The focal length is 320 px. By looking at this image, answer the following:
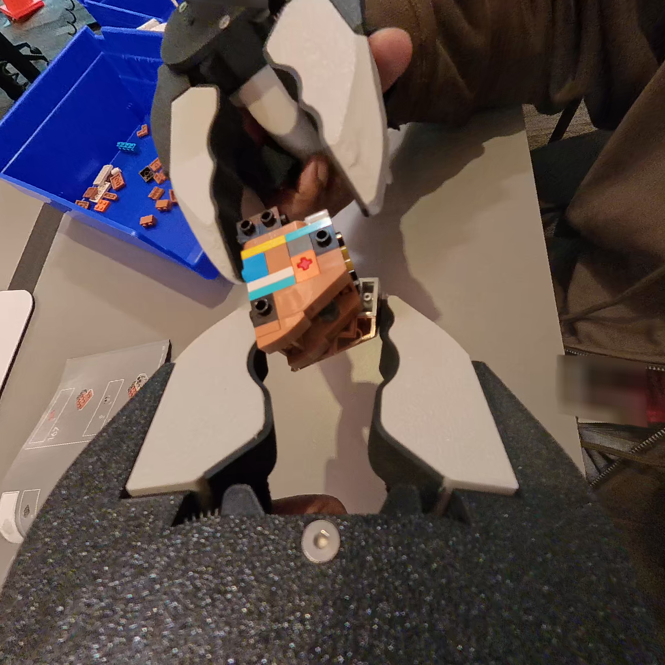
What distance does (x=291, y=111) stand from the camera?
0.15 m

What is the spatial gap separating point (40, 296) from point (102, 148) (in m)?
0.21

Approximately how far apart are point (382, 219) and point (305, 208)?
158 millimetres

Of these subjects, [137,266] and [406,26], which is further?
[137,266]

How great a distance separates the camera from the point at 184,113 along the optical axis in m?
0.13

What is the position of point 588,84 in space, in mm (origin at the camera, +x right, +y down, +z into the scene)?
(219, -215, 273)

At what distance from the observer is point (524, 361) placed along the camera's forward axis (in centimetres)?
24.5

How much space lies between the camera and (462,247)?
0.28m

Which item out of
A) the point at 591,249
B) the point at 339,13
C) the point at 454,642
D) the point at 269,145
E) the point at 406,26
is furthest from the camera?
the point at 591,249

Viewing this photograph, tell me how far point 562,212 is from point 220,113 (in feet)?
1.27

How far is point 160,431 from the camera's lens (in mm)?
71

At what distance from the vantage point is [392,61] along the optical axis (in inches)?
4.81

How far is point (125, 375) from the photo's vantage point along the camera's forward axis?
0.30 m

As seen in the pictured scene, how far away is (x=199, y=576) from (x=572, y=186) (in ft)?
1.55

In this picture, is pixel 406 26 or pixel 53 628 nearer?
pixel 53 628

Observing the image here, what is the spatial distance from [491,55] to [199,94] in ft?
0.84

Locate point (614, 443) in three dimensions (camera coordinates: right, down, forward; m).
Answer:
(0.208, 0.081, 0.244)

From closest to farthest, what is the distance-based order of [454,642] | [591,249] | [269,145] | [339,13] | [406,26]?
[454,642], [339,13], [269,145], [406,26], [591,249]

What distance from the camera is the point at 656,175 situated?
21.8 centimetres

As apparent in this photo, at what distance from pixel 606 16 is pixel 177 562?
402mm

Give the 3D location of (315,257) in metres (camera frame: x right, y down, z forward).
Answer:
(-0.005, -0.023, 0.097)

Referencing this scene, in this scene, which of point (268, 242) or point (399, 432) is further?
point (268, 242)

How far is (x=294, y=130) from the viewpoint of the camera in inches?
5.92
